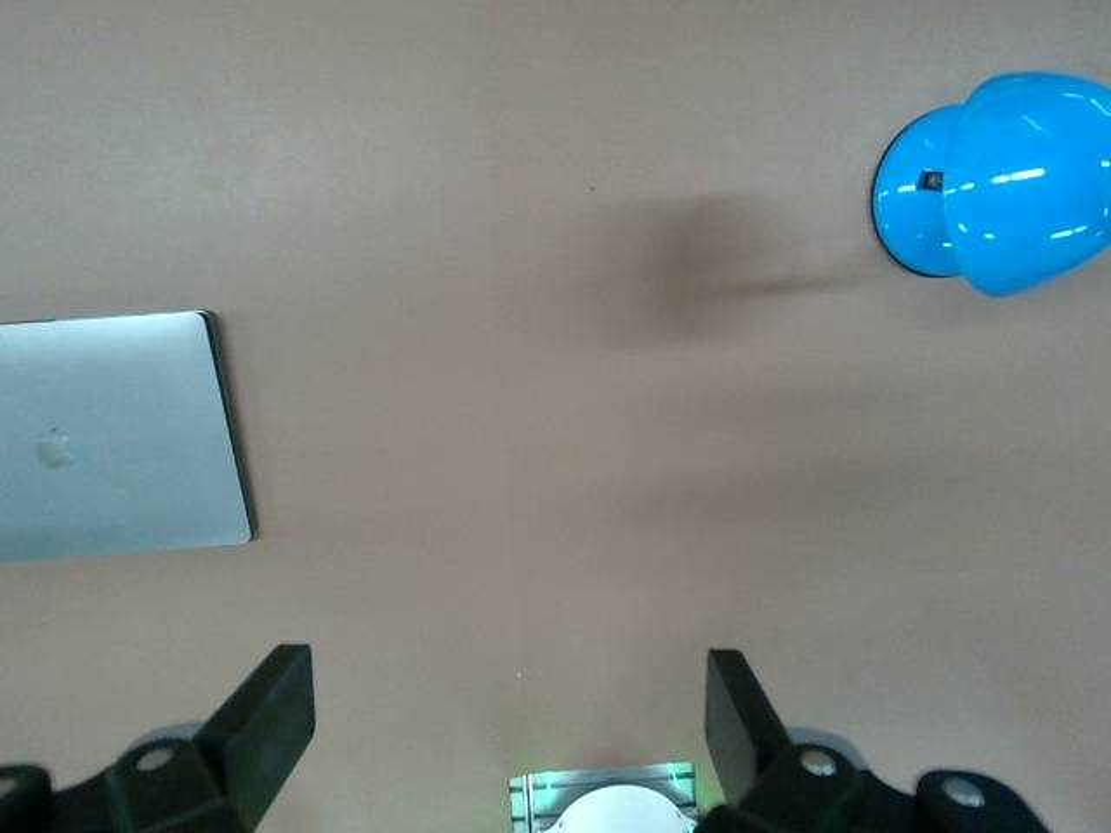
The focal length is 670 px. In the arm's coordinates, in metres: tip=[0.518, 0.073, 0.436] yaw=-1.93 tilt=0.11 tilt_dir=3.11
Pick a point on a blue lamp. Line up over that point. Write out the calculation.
Blue lamp: pixel (999, 176)
Going straight down, the gripper lands at: (524, 376)
Gap right in the picture ≈ 0.249 m
Gap up in the picture ≈ 0.139 m
Picture right, in the arm's axes = (cos(yaw), sin(yaw)) = (cos(-1.93), sin(-1.93)) = (-0.352, -0.936)
Picture up, in the arm's axes = (-sin(yaw), cos(yaw)) = (0.936, -0.352)
Move = gap right × picture right + gap up × picture up = 0.249 × (-0.352, -0.936) + 0.139 × (0.936, -0.352) = (0.042, -0.282) m
New position = tip + move = (0.518, 0.073) + (0.042, -0.282) = (0.560, -0.209) m
Distance to move = √(0.042² + (-0.282)²) = 0.285 m
Lined up before the move (within 0.02 m)? 0.285 ≥ 0.02, so no
